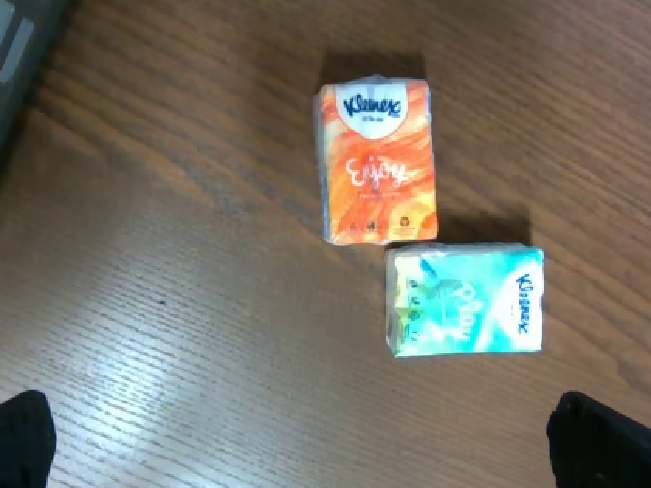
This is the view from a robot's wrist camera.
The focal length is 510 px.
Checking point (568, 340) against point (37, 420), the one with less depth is point (37, 420).
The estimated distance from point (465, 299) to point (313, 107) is 4.7 inches.
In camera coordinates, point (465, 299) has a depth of 9.5 inches.
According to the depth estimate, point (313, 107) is 10.0 inches from the camera.
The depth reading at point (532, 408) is 11.3 inches.
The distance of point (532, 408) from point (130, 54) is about 11.2 inches.
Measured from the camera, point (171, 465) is 10.3 inches away.
